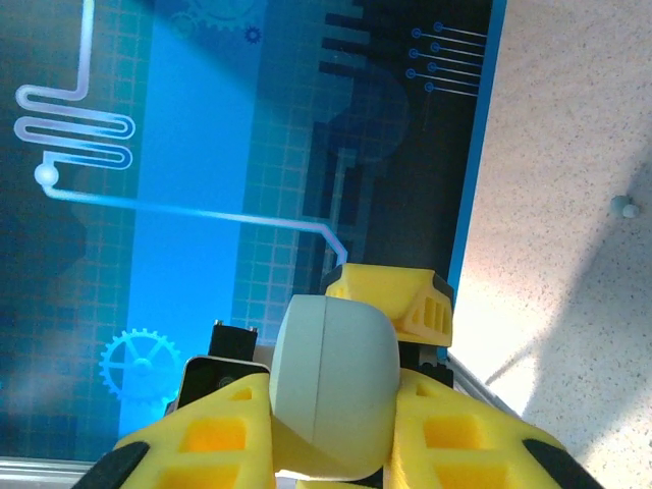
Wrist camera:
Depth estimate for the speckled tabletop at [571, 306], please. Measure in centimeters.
43.4 cm.
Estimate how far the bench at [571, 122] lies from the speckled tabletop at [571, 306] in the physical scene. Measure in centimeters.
21.8 cm.
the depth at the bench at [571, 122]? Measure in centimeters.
47.1 cm.
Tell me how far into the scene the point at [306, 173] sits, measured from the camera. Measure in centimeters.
74.1 cm.
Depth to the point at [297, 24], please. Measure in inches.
28.0 in.
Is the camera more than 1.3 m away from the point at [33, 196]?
No.
